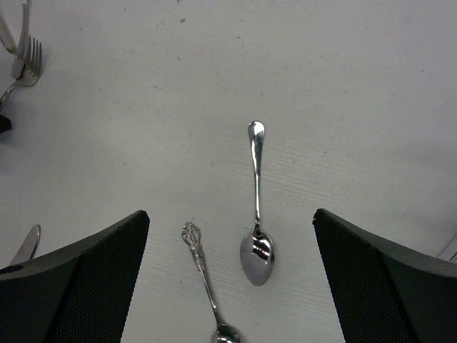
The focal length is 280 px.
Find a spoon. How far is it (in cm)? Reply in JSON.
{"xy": [258, 246], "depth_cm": 28.7}
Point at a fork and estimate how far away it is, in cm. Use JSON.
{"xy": [33, 57], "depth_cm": 34.4}
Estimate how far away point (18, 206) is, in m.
0.332
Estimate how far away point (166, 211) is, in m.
0.312
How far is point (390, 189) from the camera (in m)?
0.287
